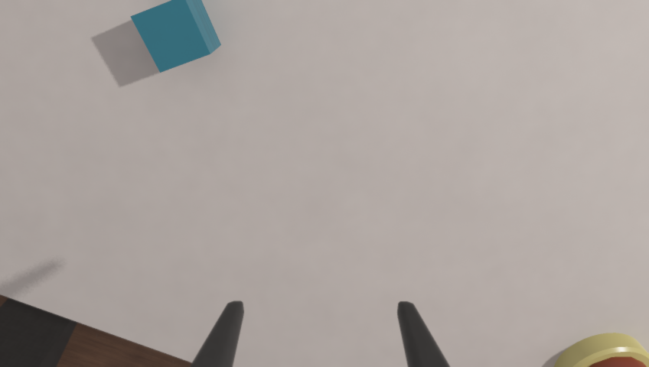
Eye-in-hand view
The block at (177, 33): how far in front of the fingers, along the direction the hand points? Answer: 15 cm
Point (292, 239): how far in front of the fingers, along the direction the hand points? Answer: 18 cm
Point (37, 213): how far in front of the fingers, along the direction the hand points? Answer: 17 cm
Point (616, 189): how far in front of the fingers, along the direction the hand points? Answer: 18 cm
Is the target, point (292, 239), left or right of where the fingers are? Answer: left
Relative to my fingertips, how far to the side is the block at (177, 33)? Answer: left: 8 cm
